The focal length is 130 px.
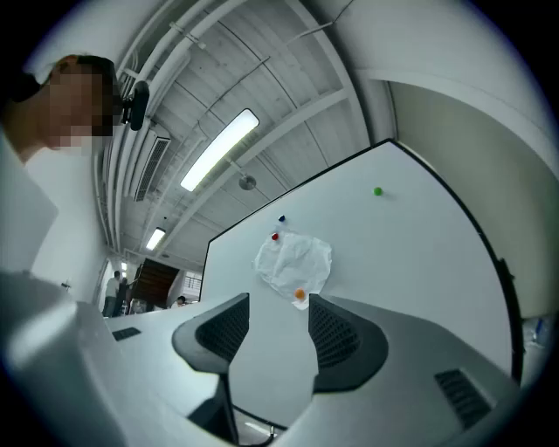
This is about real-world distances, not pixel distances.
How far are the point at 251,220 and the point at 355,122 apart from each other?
5.952ft

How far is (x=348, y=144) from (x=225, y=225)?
8.308ft

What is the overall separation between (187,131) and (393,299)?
207.1 centimetres

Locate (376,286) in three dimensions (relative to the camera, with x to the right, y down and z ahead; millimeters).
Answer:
(233, 153, 257)

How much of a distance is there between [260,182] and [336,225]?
172.3 centimetres

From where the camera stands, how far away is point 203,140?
1.140 meters

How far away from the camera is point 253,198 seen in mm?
2133

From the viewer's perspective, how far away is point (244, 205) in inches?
87.31

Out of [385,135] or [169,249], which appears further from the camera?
[169,249]

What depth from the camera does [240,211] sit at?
2306 mm

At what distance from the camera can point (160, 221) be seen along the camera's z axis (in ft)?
7.196

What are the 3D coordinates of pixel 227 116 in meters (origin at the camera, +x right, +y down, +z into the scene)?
(-0.569, -1.179, 1.168)

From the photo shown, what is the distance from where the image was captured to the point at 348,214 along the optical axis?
39.4cm

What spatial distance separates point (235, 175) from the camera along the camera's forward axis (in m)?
1.746

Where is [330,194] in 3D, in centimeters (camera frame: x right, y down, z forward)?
(19.4, -10.9, 47.2)

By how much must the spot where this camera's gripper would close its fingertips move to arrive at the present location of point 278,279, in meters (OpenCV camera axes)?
(0.004, 0.139, 0.318)

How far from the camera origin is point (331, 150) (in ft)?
5.473

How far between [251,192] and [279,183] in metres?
0.474

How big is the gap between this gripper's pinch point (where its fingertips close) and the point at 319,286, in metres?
0.285

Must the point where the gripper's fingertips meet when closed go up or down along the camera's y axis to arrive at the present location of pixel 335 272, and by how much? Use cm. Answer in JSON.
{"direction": "down", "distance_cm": 8.4}

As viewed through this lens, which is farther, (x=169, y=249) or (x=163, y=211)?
(x=169, y=249)

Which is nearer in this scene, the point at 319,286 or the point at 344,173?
the point at 319,286

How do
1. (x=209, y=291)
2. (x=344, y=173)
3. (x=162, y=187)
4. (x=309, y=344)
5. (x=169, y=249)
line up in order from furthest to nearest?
(x=169, y=249), (x=162, y=187), (x=209, y=291), (x=344, y=173), (x=309, y=344)

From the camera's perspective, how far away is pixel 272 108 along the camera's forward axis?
3.924 ft

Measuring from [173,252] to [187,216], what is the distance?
1.839m

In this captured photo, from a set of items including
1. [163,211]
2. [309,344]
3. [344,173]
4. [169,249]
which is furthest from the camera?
[169,249]

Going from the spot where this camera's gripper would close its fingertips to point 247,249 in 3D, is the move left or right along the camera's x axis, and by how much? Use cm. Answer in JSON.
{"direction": "left", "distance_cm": 14.0}
